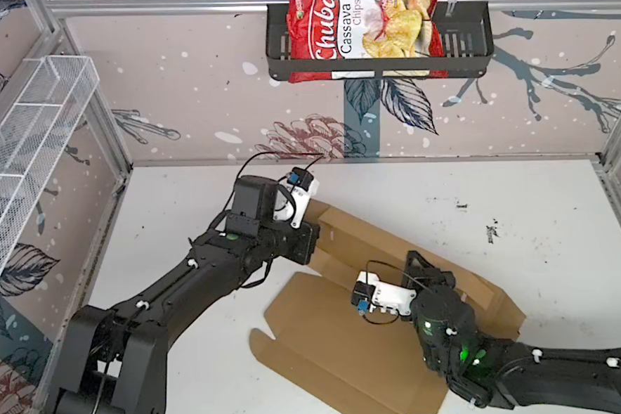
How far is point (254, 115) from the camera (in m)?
1.185
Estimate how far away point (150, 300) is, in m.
0.521
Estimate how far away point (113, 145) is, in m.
1.202
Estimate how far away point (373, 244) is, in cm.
86.2
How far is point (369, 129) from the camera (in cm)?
122.0
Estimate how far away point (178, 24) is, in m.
1.013
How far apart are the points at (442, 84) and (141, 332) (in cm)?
86.5
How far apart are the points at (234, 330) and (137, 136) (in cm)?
55.4
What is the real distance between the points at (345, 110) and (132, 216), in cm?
53.8
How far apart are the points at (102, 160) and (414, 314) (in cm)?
85.9
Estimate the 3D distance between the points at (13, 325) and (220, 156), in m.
0.569
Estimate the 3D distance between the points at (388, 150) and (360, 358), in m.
0.535
